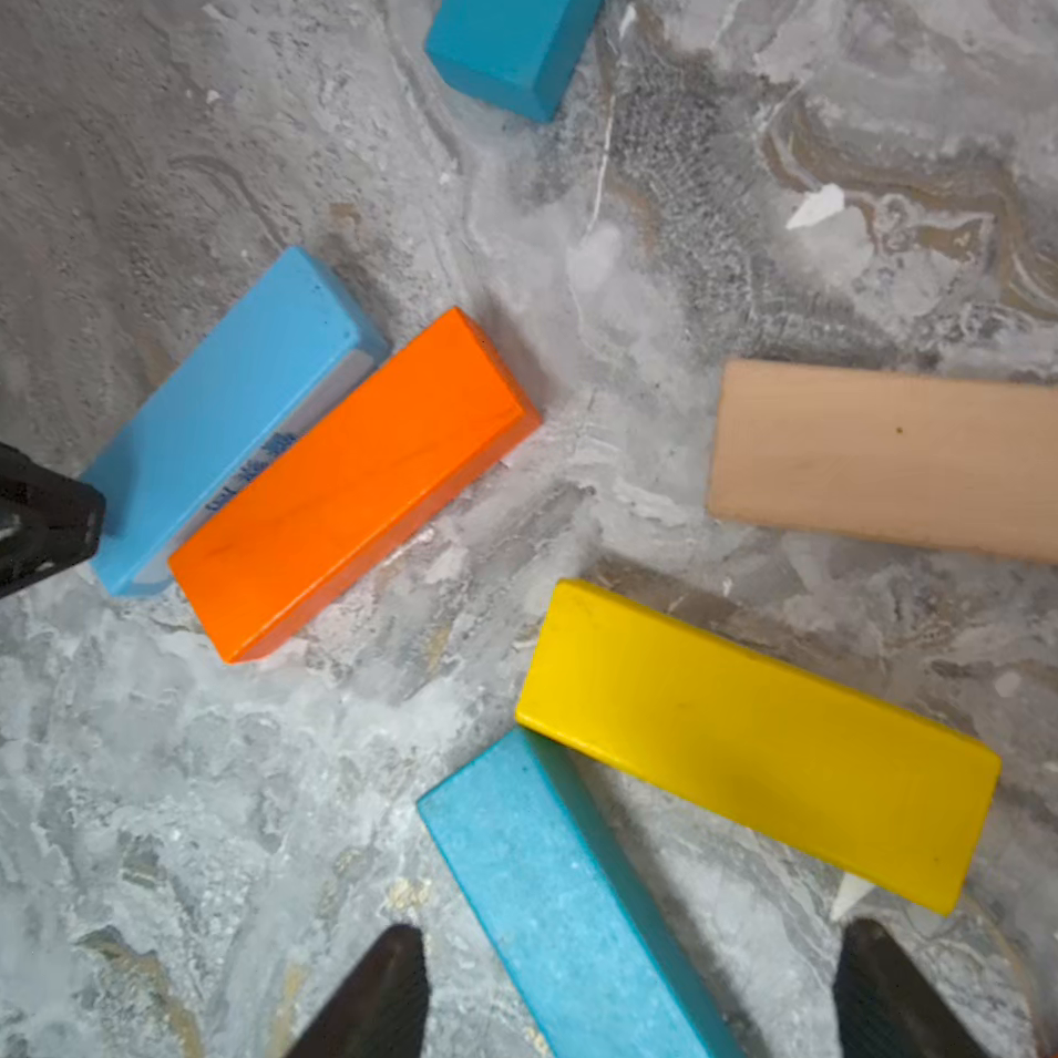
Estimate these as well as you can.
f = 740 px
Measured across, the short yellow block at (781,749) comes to 1.2 in.
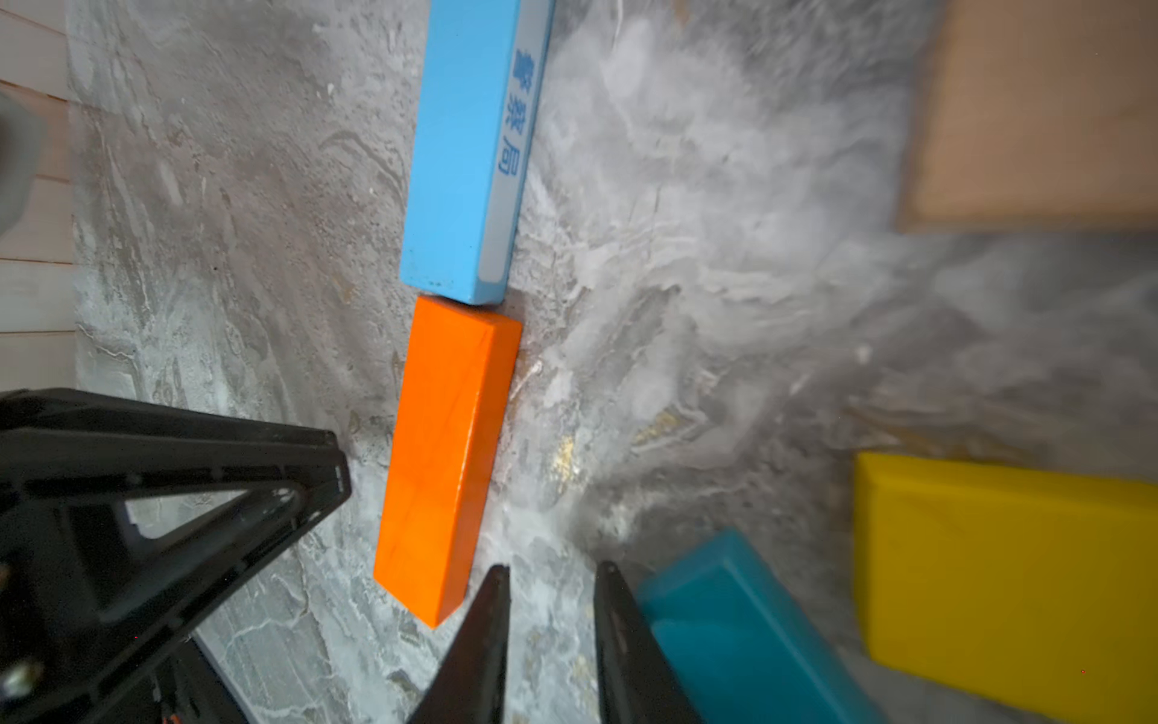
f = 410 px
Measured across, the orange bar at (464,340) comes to 1.2 in.
